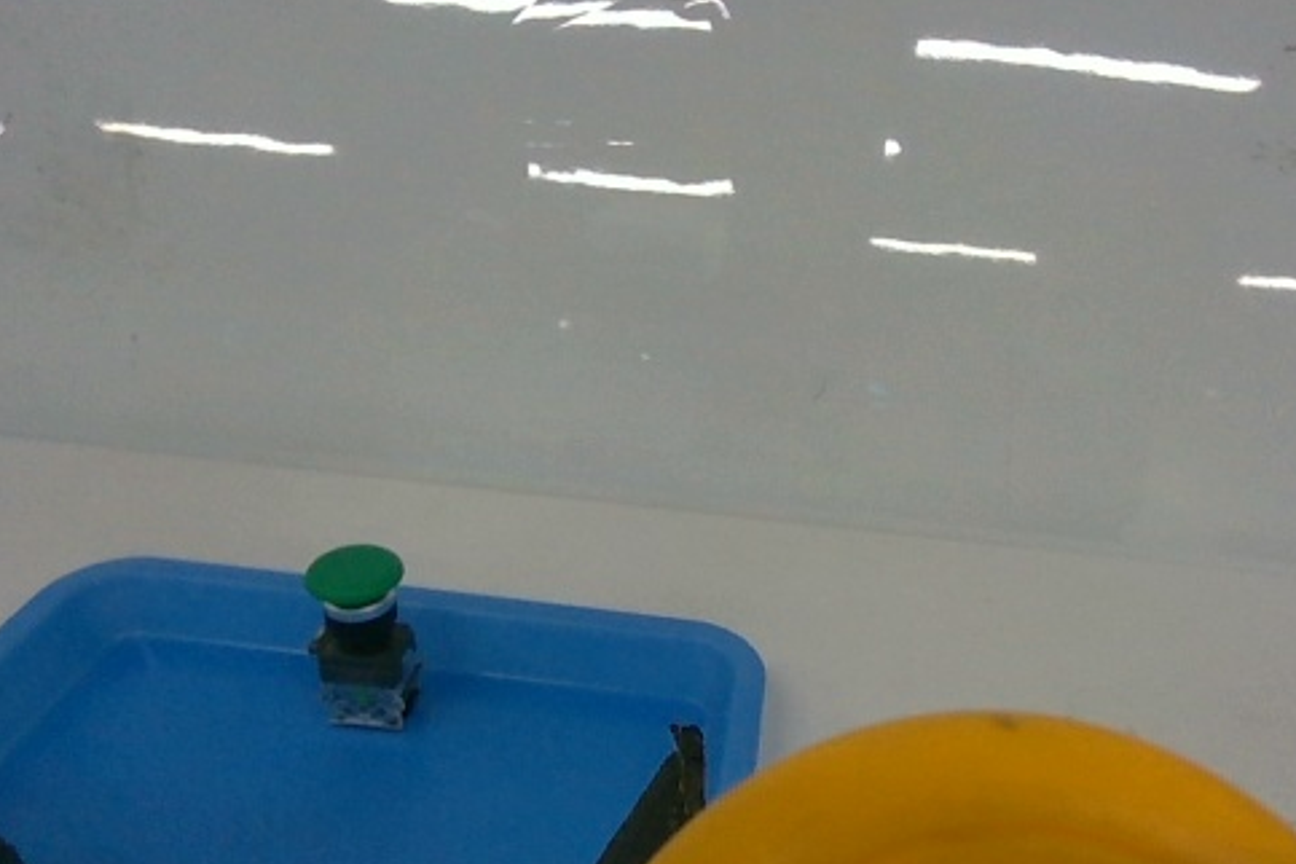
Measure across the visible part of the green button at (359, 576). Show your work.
Real size: about 3.7 cm
Endpoints: (307, 576), (401, 576)
Apparent size = 401 - 307 = 94 px
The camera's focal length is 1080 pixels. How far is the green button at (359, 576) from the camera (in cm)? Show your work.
Distance from the camera = focal length * real size / apparent size = 1080 * 3.7 / 94 = 42.5 cm
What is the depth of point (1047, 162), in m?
0.601
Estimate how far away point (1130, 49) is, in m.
0.584
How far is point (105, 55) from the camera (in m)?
0.609
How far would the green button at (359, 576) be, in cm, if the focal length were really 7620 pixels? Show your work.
Distance from the camera = focal length * real size / apparent size = 7620 * 3.7 / 94 = 299.9 cm
